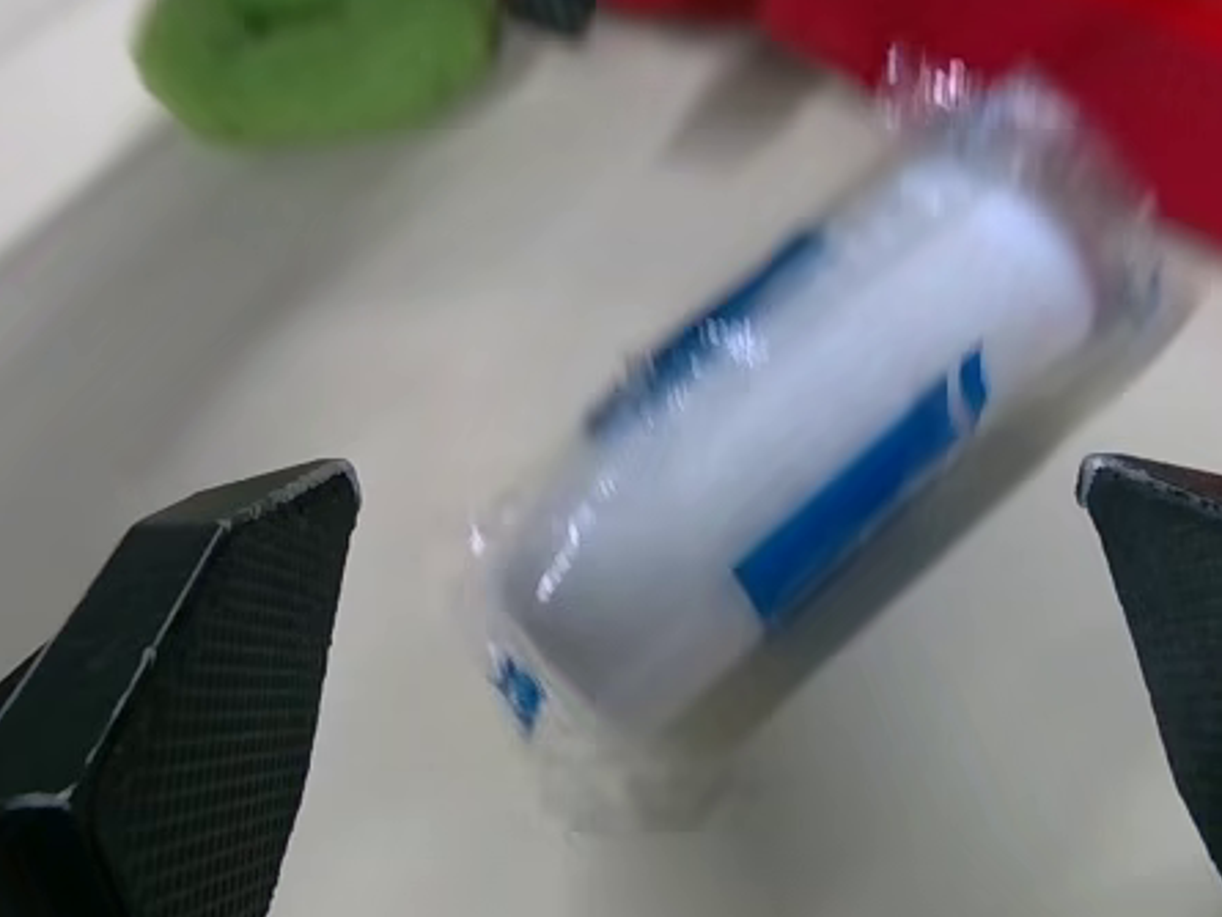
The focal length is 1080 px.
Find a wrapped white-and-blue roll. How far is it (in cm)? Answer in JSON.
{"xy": [816, 468], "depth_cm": 12.6}
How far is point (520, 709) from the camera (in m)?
0.131
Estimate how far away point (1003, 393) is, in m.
0.134
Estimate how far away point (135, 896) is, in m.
0.060
